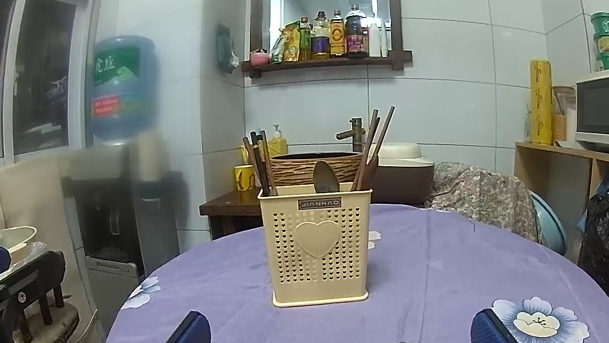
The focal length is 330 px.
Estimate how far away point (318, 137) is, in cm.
146.0
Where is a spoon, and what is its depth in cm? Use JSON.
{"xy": [327, 180], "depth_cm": 44.5}
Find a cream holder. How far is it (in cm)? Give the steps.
Pixel: (321, 244)
Edges: (266, 248), (368, 240)
Size in the image = √((368 - 266)² + (248 - 240)²) = 102 px
Real size ≈ 13.0 cm
Distance from the camera = focal length × real size / size in the image = 330 × 13.0 / 102 = 42.1 cm
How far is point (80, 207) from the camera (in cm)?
95.3
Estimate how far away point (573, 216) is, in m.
1.098
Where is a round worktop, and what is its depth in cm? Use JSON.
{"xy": [446, 281], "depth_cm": 48.3}
